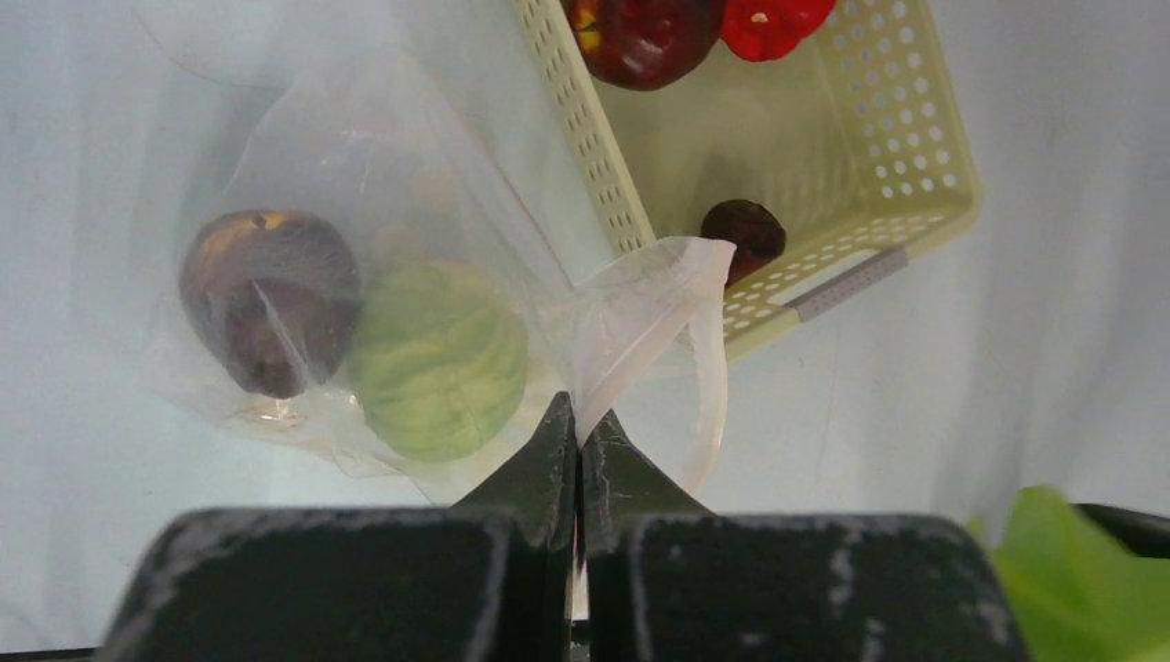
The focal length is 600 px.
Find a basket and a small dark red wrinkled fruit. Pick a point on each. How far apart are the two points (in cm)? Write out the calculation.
Basket: pixel (818, 134), depth ≈ 40.7 cm
Small dark red wrinkled fruit: pixel (741, 224), depth ≈ 35.4 cm
Gap in the image plane ≈ 9.9 cm
Depth gap = 40.7 - 35.4 = 5.3 cm
Straight-line distance = sqrt(gap in the image plane^2 + depth gap^2) = sqrt(9.9^2 + 5.3^2) = 11.2 cm
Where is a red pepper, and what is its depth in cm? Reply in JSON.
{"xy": [749, 37], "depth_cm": 35.8}
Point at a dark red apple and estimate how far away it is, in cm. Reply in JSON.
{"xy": [647, 40], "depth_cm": 30.3}
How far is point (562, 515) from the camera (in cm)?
7.6
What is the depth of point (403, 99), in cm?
32.8
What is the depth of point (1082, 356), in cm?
51.2
